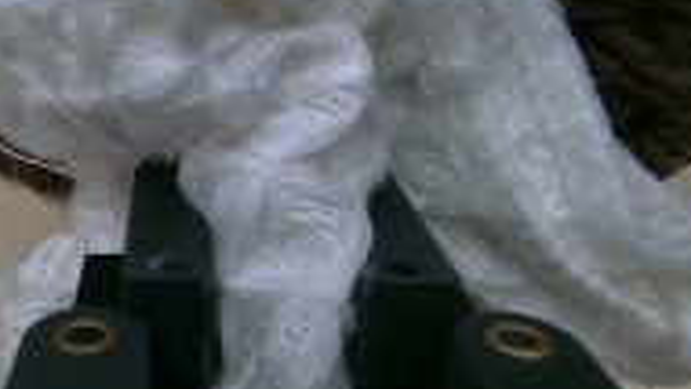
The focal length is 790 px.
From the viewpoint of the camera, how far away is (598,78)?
8.2 centimetres

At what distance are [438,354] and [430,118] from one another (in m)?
0.027

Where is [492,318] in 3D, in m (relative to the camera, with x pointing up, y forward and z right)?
(-0.011, 0.077, 0.013)

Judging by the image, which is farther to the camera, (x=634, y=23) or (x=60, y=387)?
(x=634, y=23)

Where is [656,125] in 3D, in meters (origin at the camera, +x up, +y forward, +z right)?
(0.008, 0.100, 0.035)

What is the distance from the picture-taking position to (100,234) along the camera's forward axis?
102 millimetres

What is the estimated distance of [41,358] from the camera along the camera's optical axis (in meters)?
0.064

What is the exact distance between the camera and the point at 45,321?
69 mm

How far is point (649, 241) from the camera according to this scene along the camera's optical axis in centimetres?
9.3

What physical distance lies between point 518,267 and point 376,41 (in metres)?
0.032

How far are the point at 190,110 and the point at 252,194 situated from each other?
0.011 metres

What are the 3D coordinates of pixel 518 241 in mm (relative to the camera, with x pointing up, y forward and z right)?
(-5, 95, 19)

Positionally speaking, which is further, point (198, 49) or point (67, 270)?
point (67, 270)

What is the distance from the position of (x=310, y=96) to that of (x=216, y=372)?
3.0 cm

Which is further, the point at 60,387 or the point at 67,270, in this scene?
the point at 67,270

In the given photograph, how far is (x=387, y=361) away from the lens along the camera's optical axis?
79 mm

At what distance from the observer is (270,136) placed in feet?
0.273

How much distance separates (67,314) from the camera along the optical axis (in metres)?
0.070

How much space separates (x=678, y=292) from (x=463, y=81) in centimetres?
3.4

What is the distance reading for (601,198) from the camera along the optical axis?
91mm

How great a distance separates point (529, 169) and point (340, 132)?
0.071 feet
